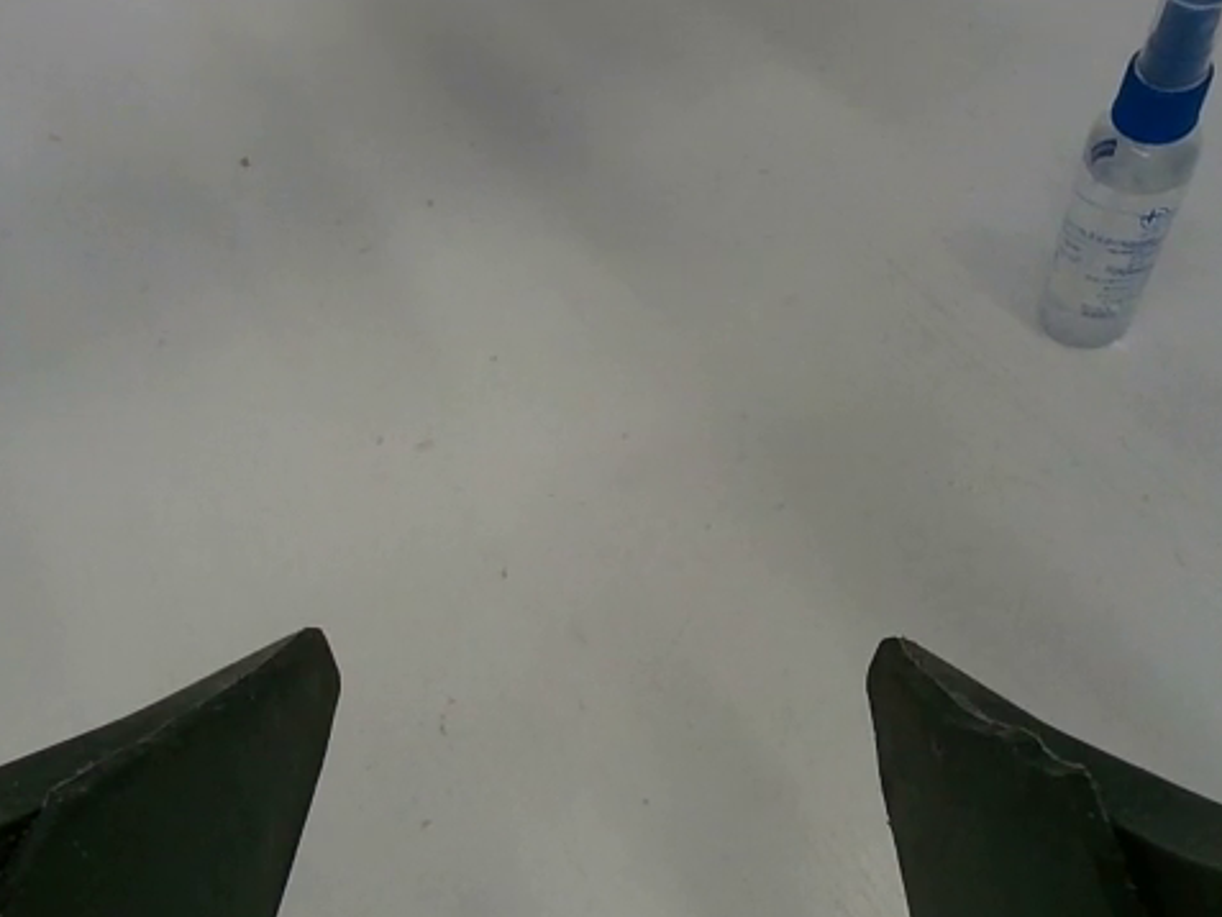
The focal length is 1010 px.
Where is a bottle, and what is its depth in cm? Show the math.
Pixel: (1143, 144)
Edges: (1089, 135), (1189, 175)
Size in pixels = √((1189 − 1089)² + (175 − 135)²) = 108 px
Physical size ≈ 3.0 cm
Distance = focal length × physical size / size in pixels = 1010 × 3.0 / 108 = 28.1 cm
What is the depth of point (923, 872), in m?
0.125
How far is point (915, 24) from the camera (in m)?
0.441
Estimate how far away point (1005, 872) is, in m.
0.097
